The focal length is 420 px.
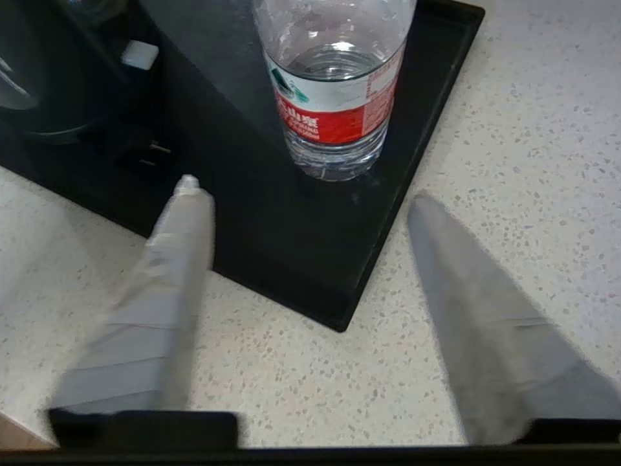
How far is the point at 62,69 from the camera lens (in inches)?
9.26

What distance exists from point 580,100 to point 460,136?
0.238ft

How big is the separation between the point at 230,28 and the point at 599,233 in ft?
0.92

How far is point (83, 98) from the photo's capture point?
10.10 inches

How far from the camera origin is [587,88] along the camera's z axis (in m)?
0.27

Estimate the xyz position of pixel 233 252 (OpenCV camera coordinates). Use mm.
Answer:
(-50, 12, 264)

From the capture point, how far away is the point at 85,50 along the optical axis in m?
0.24

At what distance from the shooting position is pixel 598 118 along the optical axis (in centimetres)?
26.5

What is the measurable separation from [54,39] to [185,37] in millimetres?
111

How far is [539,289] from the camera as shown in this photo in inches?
9.83

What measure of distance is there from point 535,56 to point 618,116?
61mm

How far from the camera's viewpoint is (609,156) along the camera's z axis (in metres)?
0.26

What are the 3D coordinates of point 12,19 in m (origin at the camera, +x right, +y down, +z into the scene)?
(-0.153, -0.110, 0.201)

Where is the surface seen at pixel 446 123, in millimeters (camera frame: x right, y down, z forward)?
(88, -71, 279)

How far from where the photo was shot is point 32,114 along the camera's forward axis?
0.837ft

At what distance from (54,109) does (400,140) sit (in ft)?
0.73

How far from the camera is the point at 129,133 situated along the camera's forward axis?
28.1cm

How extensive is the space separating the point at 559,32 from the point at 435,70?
0.258 feet
